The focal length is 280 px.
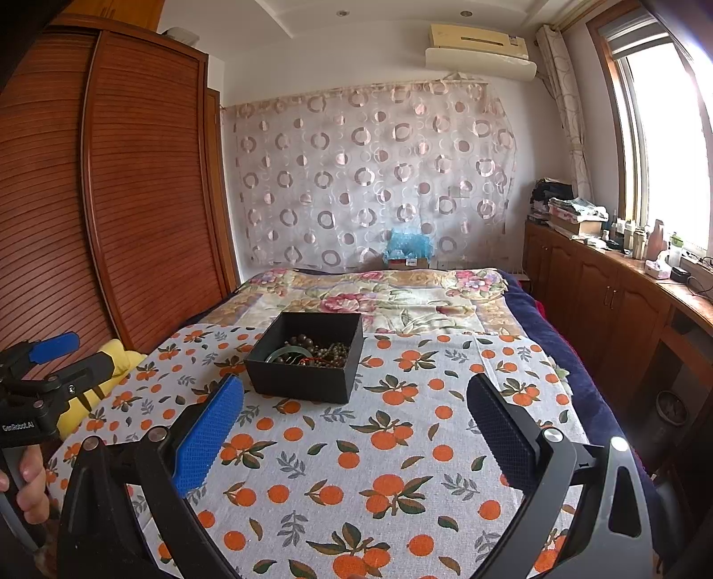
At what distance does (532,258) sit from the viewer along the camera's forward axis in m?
1.791

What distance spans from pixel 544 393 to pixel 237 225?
8.118 ft

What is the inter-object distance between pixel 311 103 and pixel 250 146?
625 millimetres

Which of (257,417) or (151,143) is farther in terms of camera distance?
(151,143)

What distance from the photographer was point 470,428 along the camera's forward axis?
255 millimetres

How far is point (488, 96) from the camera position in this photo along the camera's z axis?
4.880ft

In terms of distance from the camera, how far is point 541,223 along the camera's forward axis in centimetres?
165.6

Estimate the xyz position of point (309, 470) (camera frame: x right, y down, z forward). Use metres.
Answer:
(-0.045, 0.166, 0.229)

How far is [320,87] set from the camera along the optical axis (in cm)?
169.2

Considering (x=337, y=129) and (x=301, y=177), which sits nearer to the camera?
(x=337, y=129)

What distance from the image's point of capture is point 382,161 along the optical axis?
74.06 inches

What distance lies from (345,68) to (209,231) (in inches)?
65.79

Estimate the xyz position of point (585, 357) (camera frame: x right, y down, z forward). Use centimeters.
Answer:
(128.2, 31.7, 110.4)

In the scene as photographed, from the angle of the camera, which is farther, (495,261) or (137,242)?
(495,261)

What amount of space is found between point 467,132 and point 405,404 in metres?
2.084

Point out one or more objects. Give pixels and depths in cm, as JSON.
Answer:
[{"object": "beads", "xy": [321, 350], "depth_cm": 38.5}]

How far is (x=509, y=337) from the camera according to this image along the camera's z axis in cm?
39.5

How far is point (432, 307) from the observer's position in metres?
1.136
